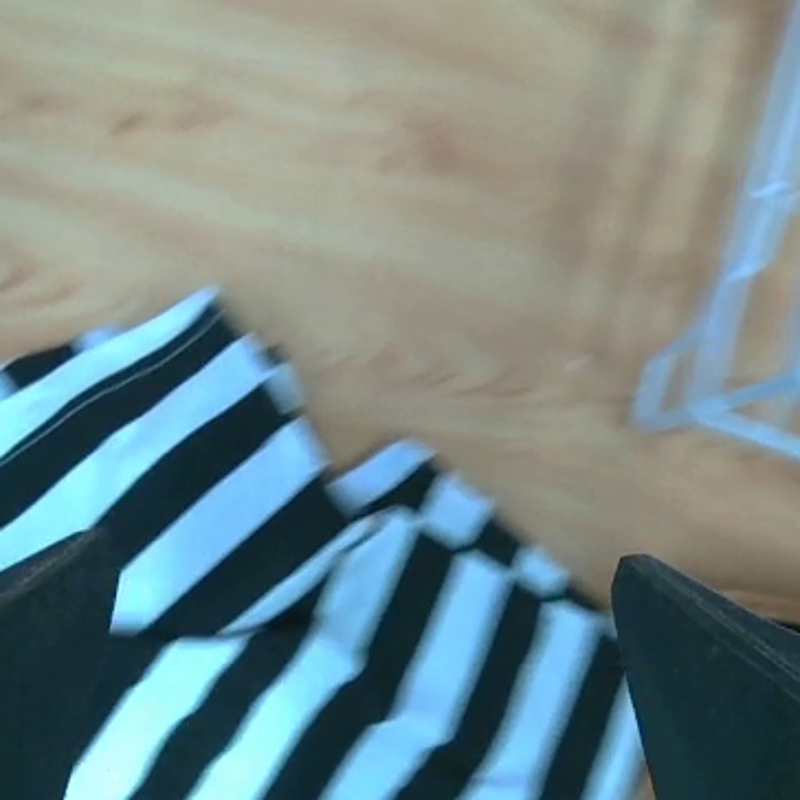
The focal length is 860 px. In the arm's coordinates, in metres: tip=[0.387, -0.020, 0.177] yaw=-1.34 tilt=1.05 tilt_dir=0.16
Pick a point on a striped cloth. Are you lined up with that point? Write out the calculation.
Striped cloth: pixel (361, 761)
Spot straight below the gripper: (315, 584)
Offset right in the picture ~ 0.019 m
Offset up in the picture ~ -0.057 m
Picture right, in the arm's axes = (cos(yaw), sin(yaw)) = (cos(-1.34), sin(-1.34)) = (0.229, -0.973)
Picture up, in the arm's axes = (-sin(yaw), cos(yaw)) = (0.973, 0.229)
Move = offset right * picture right + offset up * picture up = 0.019 * (0.229, -0.973) + (-0.057) * (0.973, 0.229) = (-0.051, -0.032) m
New position = tip + move = (0.387, -0.020) + (-0.051, -0.032) = (0.336, -0.052) m
Length of the move = sqrt((-0.051)**2 + (-0.032)**2) = 0.060 m
Lined up (within 0.02 m)? 0.060 >= 0.02, so no
